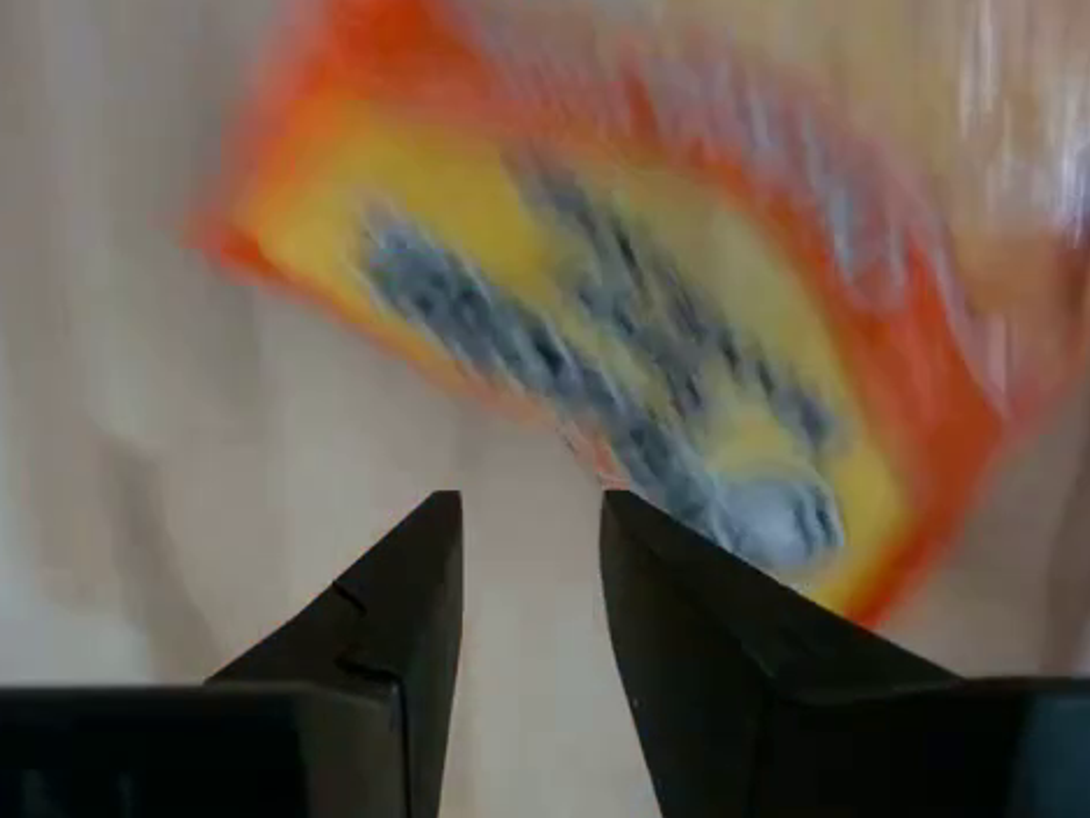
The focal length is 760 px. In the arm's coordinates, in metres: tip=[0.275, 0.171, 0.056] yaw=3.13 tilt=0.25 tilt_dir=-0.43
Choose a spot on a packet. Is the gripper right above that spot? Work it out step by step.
Packet: at (668, 338)
Going straight down, the gripper lands at: (587, 418)
Gap right in the picture ≈ 0.015 m
Gap up in the picture ≈ 0.022 m
Picture right, in the arm's axes = (cos(yaw), sin(yaw)) = (cos(3.13), sin(3.13)) = (-1.000, 0.012)
Picture up, in the arm's axes = (-sin(yaw), cos(yaw)) = (-0.012, -1.000)
Move = gap right × picture right + gap up × picture up = 0.015 × (-1.000, 0.012) + 0.022 × (-0.012, -1.000) = (-0.015, -0.022) m
Goal = tip + move = (0.275, 0.171) + (-0.015, -0.022) = (0.260, 0.149) m
Length of the move = √((-0.015)² + (-0.022)²) = 0.027 m
Lined up (within 0.02 m)? 0.027 ≥ 0.02, so no
